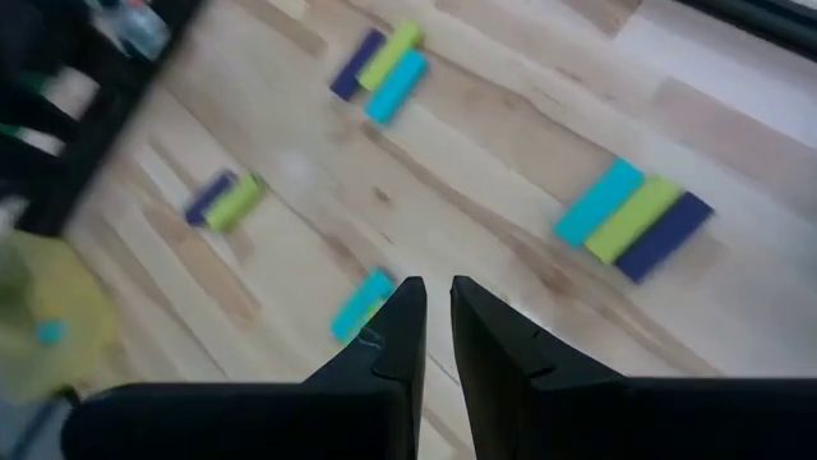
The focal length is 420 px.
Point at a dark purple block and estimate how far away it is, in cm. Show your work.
Location: (345, 84)
Opposite edges: (338, 96), (381, 32)
Apparent size = √((381 - 338)² + (96 - 32)²) = 77 px
True size ≈ 7.6 cm
Distance = focal length × true size / apparent size = 420 × 7.6 / 77 = 41.5 cm
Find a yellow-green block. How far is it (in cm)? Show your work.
Location: (659, 192)
Opposite edges: (596, 254), (669, 181)
Apparent size = √((669 - 596)² + (254 - 181)²) = 103 px
True size ≈ 7.6 cm
Distance = focal length × true size / apparent size = 420 × 7.6 / 103 = 31.0 cm
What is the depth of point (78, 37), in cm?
46.3
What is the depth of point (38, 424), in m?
0.534
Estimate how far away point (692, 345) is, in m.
0.303
